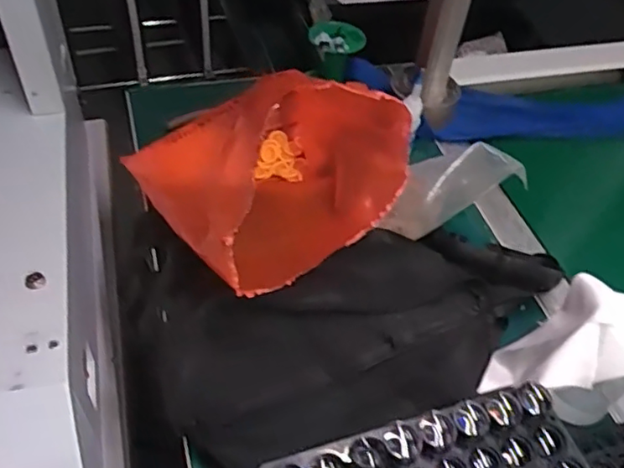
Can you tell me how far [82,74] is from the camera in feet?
5.685

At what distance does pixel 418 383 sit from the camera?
51.2 cm

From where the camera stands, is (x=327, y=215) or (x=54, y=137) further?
(x=54, y=137)

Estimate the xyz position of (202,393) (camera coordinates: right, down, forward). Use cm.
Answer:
(-8.5, 12.4, 47.3)

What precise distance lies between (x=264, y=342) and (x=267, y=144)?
0.253 meters

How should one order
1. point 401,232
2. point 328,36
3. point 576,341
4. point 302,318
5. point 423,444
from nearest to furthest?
point 423,444 → point 576,341 → point 302,318 → point 401,232 → point 328,36

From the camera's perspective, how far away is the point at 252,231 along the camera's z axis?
0.552 meters

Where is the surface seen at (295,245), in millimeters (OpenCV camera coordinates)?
(-14, 10, 535)

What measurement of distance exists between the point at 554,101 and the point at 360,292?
0.512m

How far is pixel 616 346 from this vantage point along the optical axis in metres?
0.423

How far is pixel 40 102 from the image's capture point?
2.386ft

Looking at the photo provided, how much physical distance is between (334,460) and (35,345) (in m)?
0.306

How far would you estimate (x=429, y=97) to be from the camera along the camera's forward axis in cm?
73.5

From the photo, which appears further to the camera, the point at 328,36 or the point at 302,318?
the point at 328,36

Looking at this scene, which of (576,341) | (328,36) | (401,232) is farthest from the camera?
(328,36)

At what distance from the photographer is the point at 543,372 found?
0.443 metres

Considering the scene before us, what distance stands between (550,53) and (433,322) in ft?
1.845

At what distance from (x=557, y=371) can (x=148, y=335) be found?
33.7 centimetres

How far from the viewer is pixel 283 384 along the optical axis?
49.5cm

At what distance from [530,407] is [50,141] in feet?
2.009

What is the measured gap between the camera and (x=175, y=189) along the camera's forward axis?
592mm

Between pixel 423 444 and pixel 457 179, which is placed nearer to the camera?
pixel 423 444

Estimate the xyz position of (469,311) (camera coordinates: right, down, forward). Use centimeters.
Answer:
(14.0, 6.9, 53.4)
